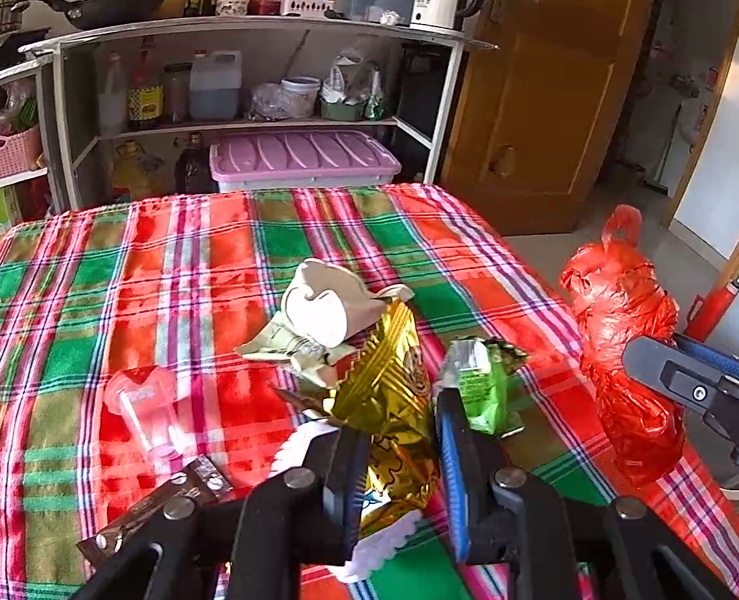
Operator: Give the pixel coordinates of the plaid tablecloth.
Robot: <83, 305>
